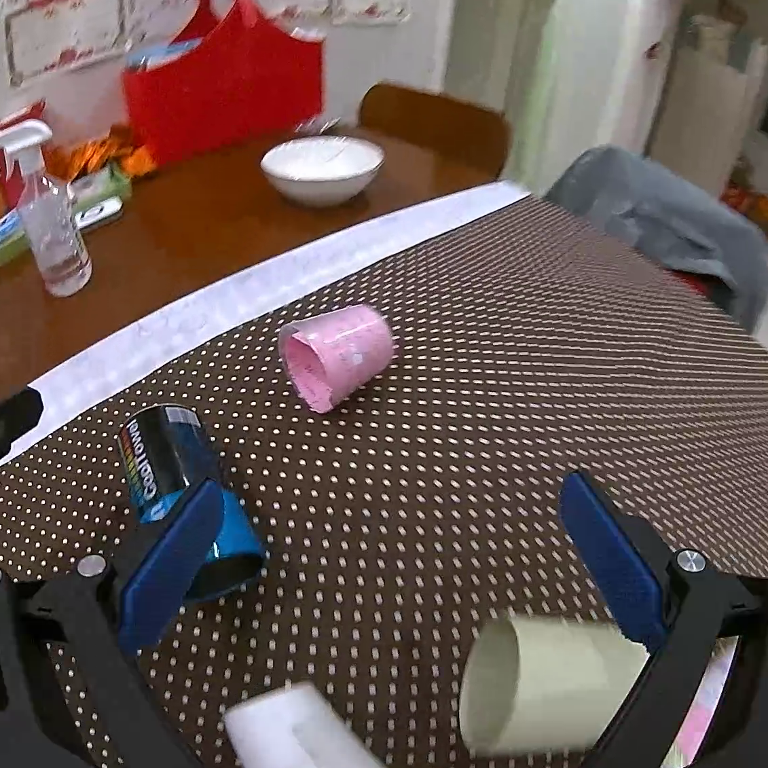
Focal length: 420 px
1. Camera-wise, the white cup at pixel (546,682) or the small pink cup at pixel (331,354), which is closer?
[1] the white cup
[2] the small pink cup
1
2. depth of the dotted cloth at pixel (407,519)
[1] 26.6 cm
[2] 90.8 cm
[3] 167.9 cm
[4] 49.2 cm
1
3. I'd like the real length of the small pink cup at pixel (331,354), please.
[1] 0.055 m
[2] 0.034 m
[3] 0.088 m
3
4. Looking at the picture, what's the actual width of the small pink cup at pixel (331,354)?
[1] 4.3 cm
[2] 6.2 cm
2
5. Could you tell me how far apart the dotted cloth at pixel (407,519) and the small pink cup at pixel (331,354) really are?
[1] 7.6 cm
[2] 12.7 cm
2
